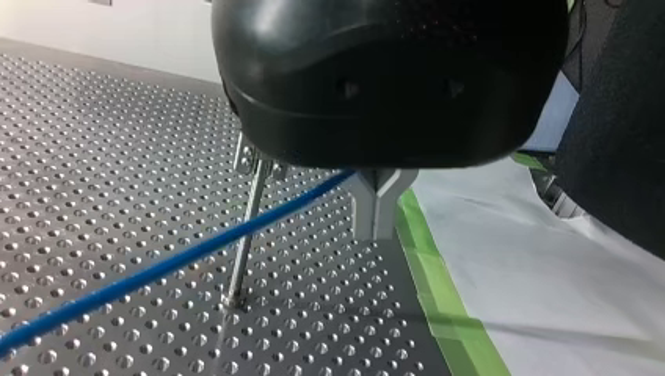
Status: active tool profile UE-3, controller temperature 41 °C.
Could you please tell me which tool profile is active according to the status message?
The active tool profile is UE-3.
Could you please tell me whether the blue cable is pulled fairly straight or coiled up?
Fairly straight
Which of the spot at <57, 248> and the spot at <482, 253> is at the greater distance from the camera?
the spot at <482, 253>
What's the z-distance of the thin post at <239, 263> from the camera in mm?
322 mm
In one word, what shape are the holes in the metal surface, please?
Round
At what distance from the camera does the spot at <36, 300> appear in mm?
296 mm
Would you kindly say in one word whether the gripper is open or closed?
Closed
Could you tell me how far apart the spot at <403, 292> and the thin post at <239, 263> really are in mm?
151 mm
